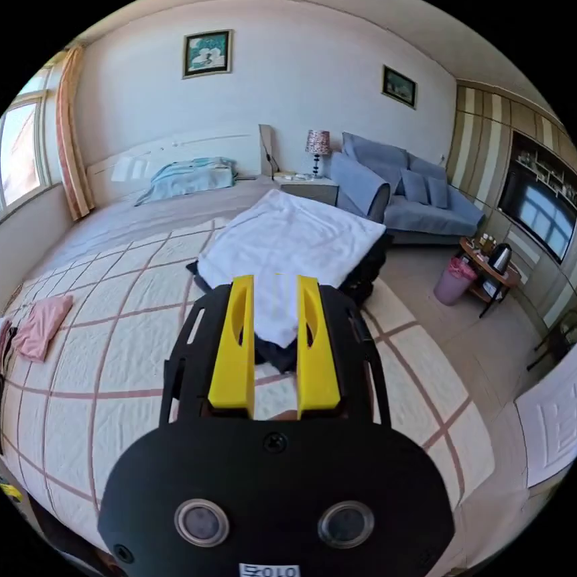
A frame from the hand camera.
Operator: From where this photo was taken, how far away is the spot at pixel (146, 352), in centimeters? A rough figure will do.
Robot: 28
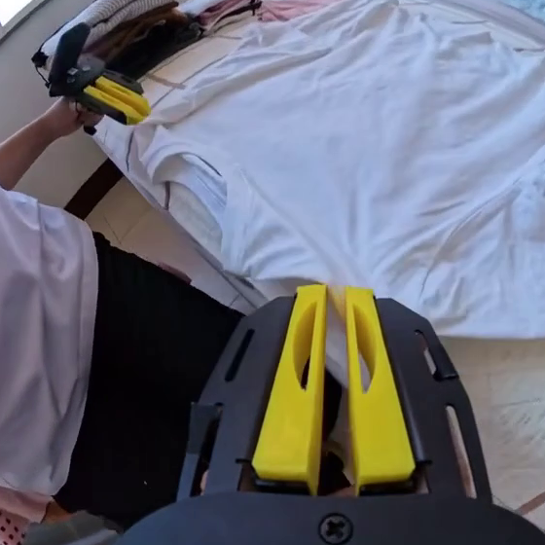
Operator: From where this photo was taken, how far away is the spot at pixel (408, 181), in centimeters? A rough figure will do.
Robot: 23
